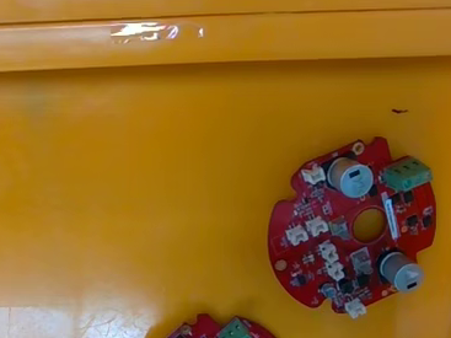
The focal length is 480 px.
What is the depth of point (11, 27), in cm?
16.0
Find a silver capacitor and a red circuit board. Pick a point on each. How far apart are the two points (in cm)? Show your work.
Silver capacitor: pixel (396, 267), depth ≈ 24.2 cm
Red circuit board: pixel (411, 224), depth ≈ 25.0 cm
Difference in the image plane ≈ 2.4 cm
Depth difference = 25.0 - 24.2 = 0.8 cm
Straight-line distance = √(difference in the image plane² + depth difference²) = √(2.4² + 0.8²) = 2.5 cm
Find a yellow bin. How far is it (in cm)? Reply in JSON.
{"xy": [97, 87], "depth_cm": 23.1}
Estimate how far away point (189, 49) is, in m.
0.162
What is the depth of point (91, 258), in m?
0.263
